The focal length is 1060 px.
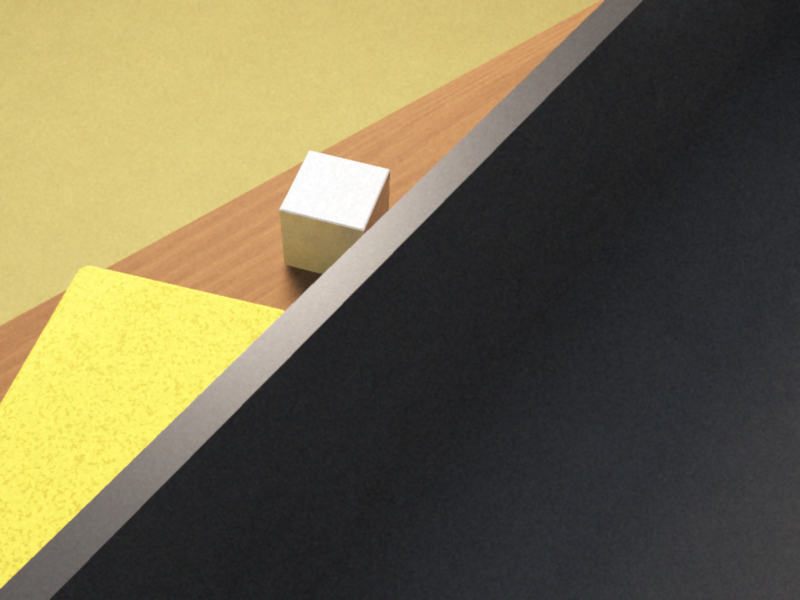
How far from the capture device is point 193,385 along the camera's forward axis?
0.945 feet

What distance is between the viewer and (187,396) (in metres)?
0.29

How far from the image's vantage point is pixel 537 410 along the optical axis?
33.1cm

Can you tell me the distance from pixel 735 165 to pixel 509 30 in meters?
1.05

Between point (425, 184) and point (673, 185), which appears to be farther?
point (673, 185)

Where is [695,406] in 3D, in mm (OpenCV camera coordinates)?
(93, 33, 333)

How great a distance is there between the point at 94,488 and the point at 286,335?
0.314ft

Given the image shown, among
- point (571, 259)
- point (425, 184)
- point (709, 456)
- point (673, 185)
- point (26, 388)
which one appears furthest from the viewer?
point (673, 185)

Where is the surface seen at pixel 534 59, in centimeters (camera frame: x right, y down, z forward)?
(5.6, -9.9, 43.8)

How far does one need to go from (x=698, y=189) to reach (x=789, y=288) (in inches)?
2.03

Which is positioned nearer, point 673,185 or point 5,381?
point 5,381

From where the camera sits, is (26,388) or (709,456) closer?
(26,388)

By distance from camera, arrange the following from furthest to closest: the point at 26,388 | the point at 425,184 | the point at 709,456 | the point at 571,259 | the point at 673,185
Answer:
the point at 673,185, the point at 571,259, the point at 709,456, the point at 26,388, the point at 425,184

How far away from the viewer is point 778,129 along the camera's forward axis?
412mm

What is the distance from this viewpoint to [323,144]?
126.0cm

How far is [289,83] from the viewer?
1.32 meters

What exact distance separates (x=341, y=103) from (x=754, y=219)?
96.7 cm

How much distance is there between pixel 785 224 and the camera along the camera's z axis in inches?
15.01

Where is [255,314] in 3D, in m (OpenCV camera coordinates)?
(-0.041, 0.004, 0.303)

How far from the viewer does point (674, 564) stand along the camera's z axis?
30.1cm

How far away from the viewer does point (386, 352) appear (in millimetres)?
242

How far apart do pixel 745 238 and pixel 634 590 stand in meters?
0.14

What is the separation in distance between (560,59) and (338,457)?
10.9 centimetres
